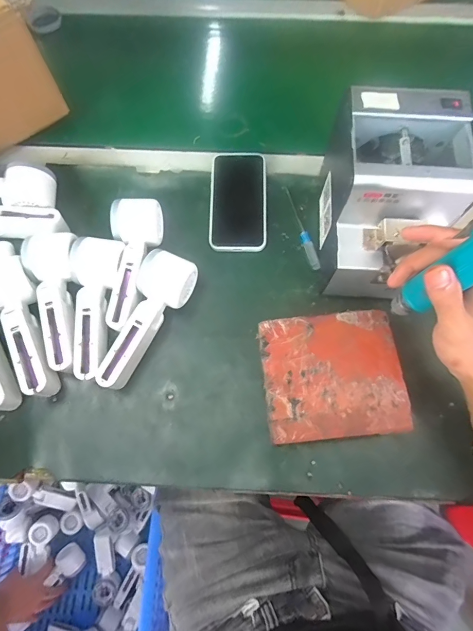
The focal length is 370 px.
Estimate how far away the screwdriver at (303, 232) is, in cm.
48.5
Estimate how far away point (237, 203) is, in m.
0.484
